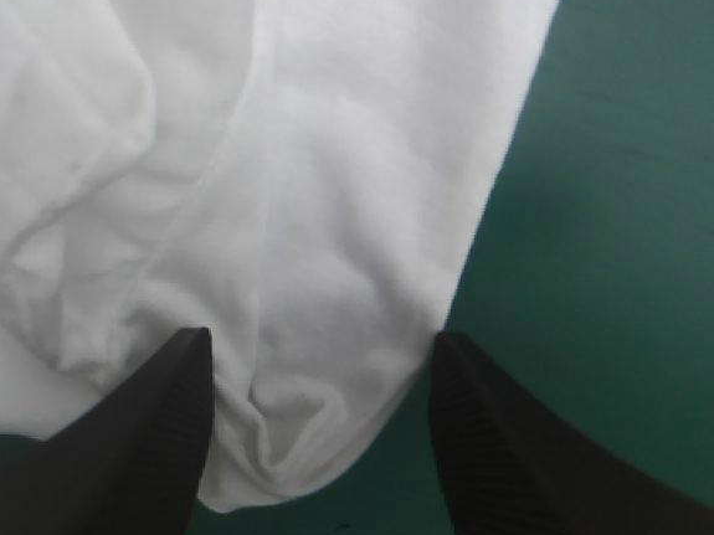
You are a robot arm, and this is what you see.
So how far away from us is the T-shirt at (292,427) in this picture? Measure in cm. No need to be exact. -> 13
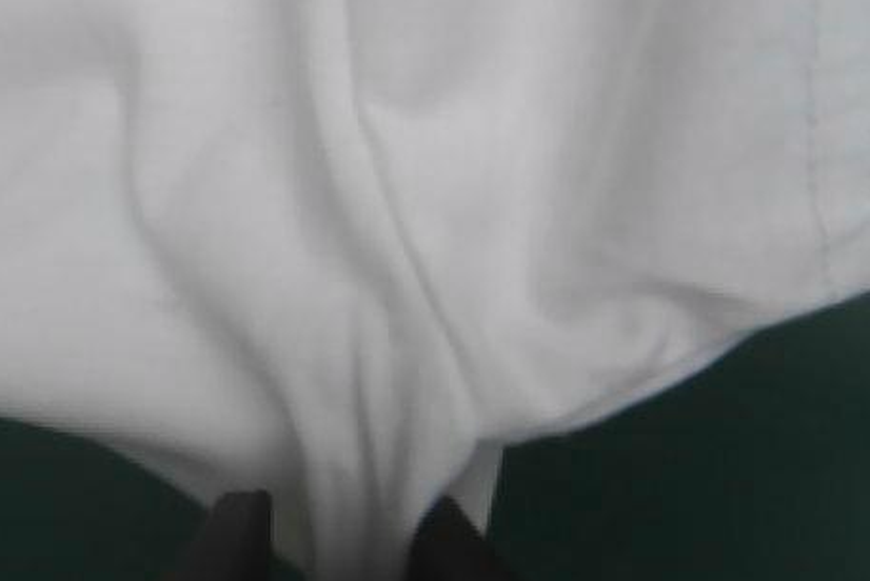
So how far away from us is the T-shirt at (345,378) in this picture? Measure in cm. No need to be exact. -> 12
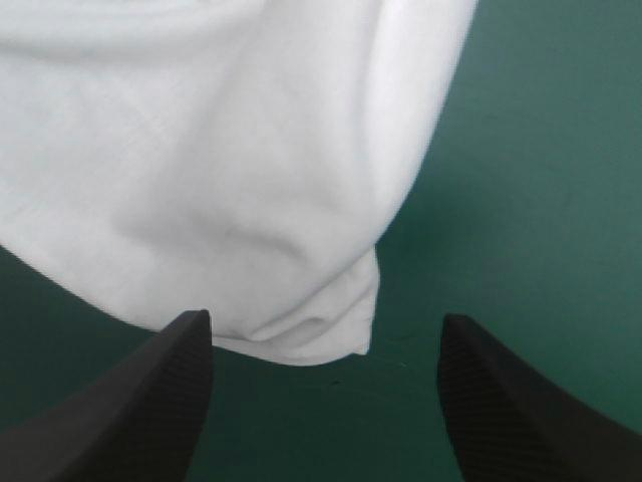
So how far away from us is the T-shirt at (200,152) in this picture? Measure in cm. No need to be exact. -> 17
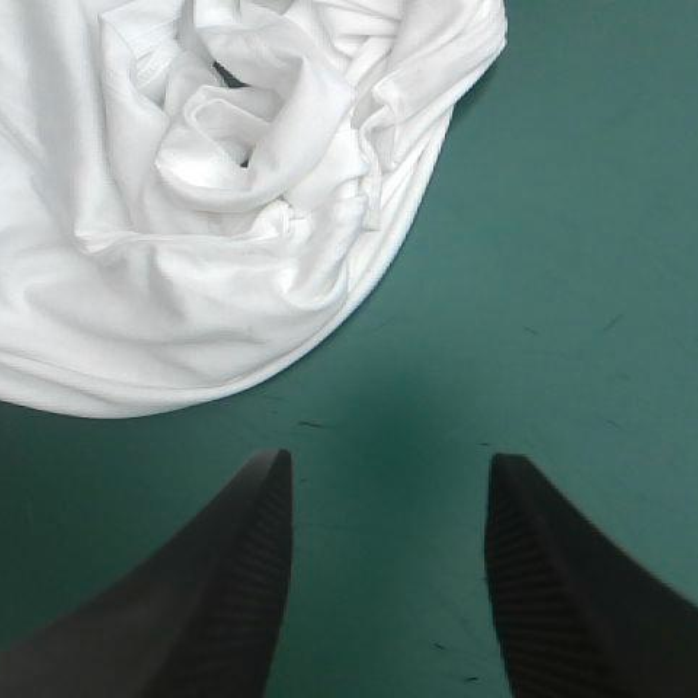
So how far away from us is the T-shirt at (179,202) in this picture? Measure in cm. No need to be exact. -> 30
